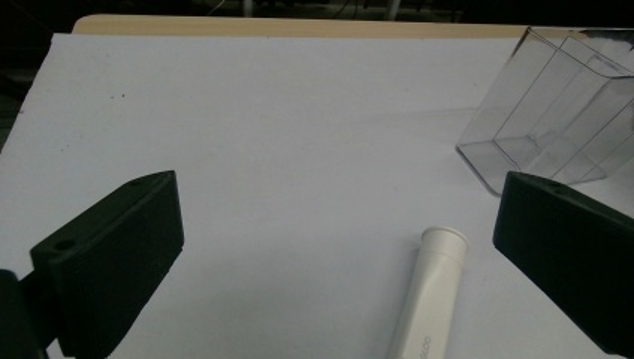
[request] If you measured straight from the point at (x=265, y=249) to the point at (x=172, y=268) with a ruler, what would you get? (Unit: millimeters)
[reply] 50 millimeters.
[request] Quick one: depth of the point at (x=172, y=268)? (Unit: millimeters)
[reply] 170 millimeters.
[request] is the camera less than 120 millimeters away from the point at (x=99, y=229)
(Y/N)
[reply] Y.
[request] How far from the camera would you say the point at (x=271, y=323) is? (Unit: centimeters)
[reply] 15.9 centimeters.
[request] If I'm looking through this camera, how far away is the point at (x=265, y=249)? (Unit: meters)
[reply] 0.186 meters.
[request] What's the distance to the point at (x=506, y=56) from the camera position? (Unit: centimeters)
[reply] 42.3 centimeters.
